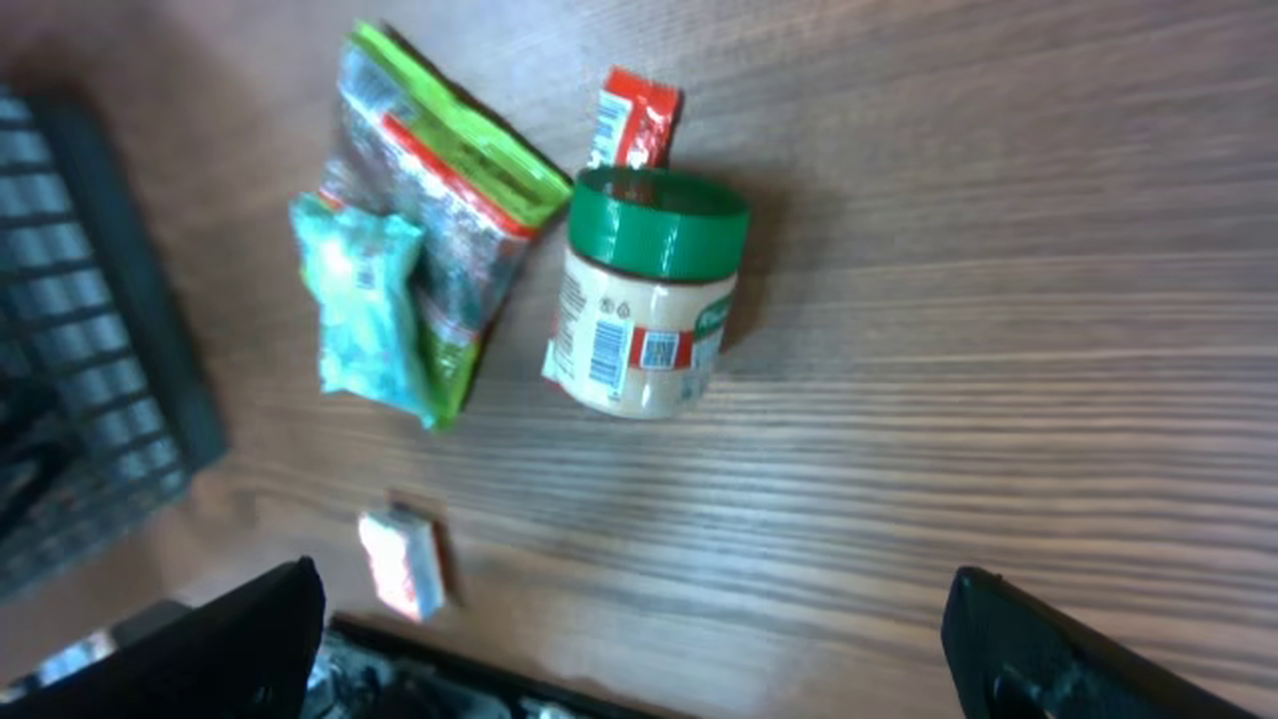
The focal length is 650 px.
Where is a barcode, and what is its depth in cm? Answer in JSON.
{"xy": [663, 340], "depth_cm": 23.0}
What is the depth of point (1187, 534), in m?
0.222
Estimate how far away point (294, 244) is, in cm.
42.1
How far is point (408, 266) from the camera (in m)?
0.327
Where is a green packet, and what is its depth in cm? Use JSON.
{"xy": [428, 162], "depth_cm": 30.3}
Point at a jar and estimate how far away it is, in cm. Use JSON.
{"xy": [659, 222], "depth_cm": 21.2}
